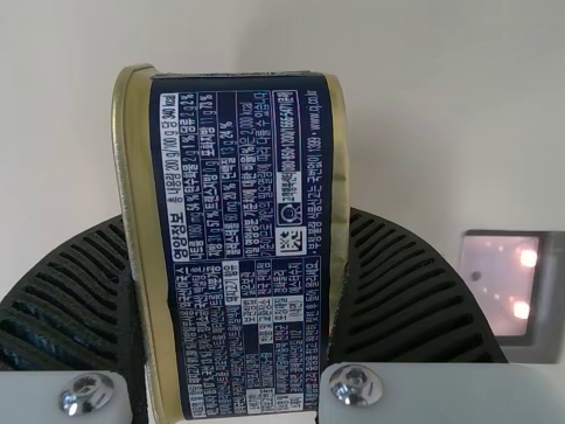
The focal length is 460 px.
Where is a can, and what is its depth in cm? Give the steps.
Pixel: (244, 244)
Endpoints: (226, 75), (246, 415)
Size in pixels = √((246 − 226)² + (415 − 75)²) = 341 px
Physical size ≈ 7.7 cm
Depth = focal length × physical size ÷ size in pixels = 460 × 7.7 ÷ 341 = 10.4 cm
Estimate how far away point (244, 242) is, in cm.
9.6
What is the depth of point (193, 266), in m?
0.10
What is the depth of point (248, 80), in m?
0.09
